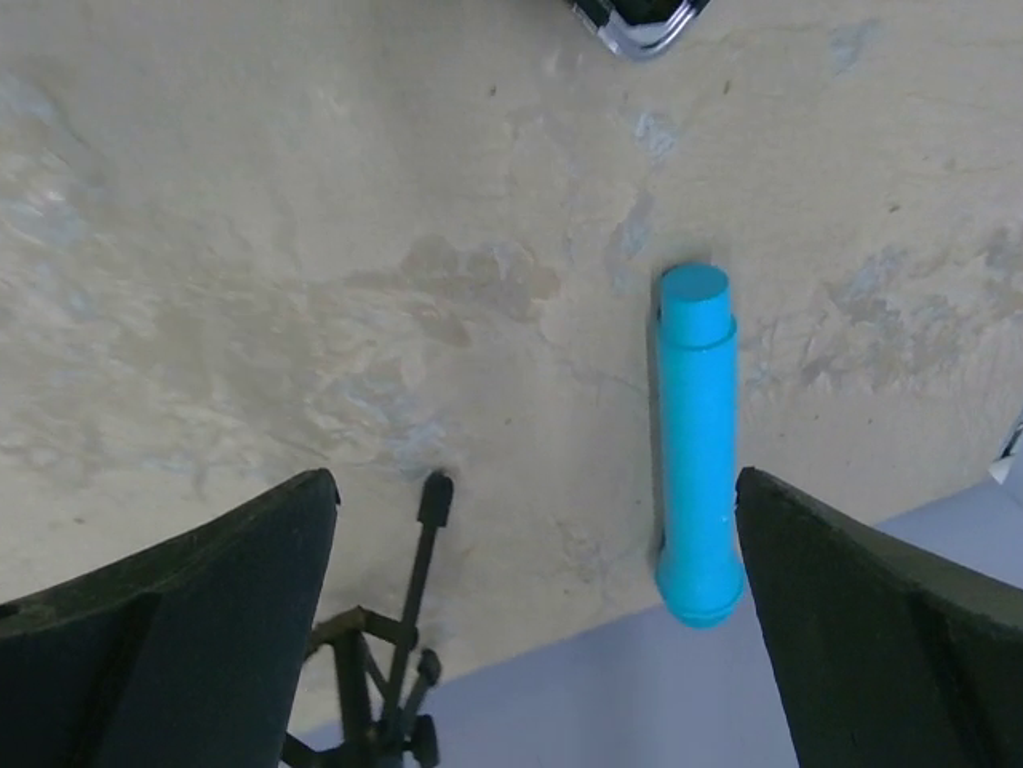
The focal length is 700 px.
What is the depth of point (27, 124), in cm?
16.9
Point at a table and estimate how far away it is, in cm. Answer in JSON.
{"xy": [170, 240], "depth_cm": 20.0}
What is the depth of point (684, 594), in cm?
37.3
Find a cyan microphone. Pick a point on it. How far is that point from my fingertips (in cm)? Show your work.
Where the fingertips would meet: at (529, 516), depth ≈ 14.8 cm
Cyan microphone: at (694, 440), depth ≈ 29.5 cm
Forward = object depth − fingertip depth = 29.5 − 14.8 = 14.7 cm
Right of the fingertips ≈ 6.8 cm
Down from the fingertips ≈ -0.6 cm
Total distance = √(forward² + right² + down²) = √(14.7² + 6.8² + (-0.6)²) = 16.2 cm
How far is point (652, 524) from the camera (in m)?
0.387
